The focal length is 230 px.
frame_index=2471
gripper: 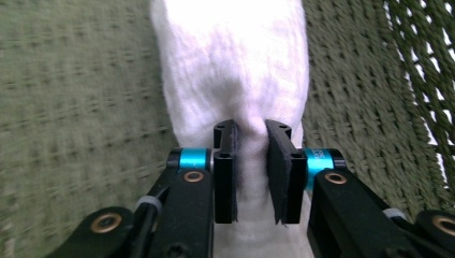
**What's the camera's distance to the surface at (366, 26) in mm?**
~147mm.

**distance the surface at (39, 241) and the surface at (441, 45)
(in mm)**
~235mm.

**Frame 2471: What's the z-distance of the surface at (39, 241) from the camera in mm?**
~125mm.

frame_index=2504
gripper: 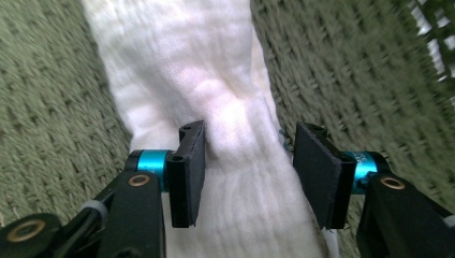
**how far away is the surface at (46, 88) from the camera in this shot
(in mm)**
~124mm.

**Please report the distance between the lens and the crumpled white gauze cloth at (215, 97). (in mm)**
~100mm.

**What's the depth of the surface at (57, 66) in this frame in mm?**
~124mm.

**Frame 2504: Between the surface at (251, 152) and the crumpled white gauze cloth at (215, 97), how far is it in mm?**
~28mm.

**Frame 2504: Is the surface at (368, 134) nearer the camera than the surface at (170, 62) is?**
No.

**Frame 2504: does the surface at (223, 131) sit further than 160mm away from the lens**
No.

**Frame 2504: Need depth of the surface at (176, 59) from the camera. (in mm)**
~97mm.

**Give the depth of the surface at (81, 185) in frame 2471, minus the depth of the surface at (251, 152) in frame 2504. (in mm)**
31mm.

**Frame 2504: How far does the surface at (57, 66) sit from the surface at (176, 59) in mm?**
~75mm.

